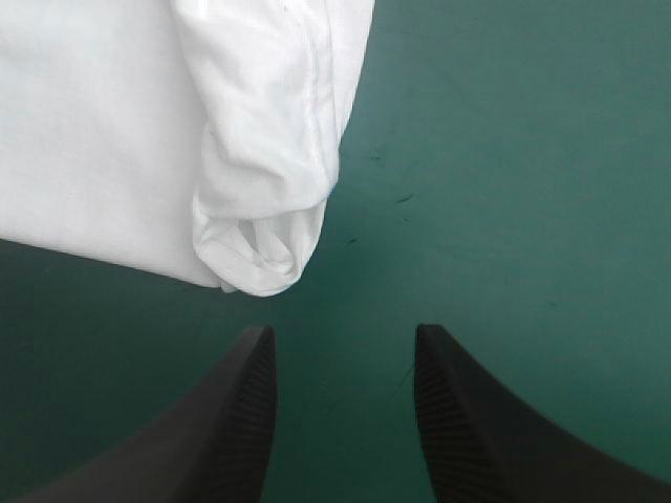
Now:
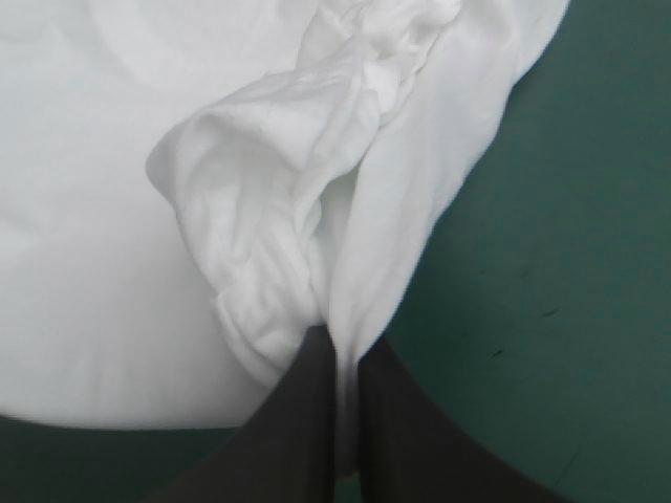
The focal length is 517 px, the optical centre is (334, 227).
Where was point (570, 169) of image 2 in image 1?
[434, 31]
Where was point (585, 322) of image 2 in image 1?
[439, 206]
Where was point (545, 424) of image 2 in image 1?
[394, 315]
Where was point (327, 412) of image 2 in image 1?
on the gripper
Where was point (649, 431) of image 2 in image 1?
[495, 316]
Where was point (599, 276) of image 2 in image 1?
[456, 156]
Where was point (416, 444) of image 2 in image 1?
on the gripper
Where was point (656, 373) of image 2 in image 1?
[506, 258]
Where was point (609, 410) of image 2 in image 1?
[458, 297]
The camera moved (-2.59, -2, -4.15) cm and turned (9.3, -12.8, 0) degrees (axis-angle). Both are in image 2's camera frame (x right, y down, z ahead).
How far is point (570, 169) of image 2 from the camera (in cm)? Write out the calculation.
In image 1: (434, 31)
Lens distortion: small
With the camera's turn undone = (434, 31) rotated by (-9.3, 12.8, 0) degrees = (553, 112)
Parallax in y = 112 − 169 = -57 px
Pixels from centre = 112 − 227 = -115 px
Depth = (focal length × move down − pixels from centre × move ahead) ÷ parallax = (517 × (-2) − (-115) × (-4.15)) ÷ (-57) = (-1034 − 477.25) ÷ (-57) = -1511.25 ÷ (-57) = 26.5 cm
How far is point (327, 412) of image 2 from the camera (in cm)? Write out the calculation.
In image 1: it moves with the camera, so can't triangulate
Depth by eye ≈ 8.8 cm
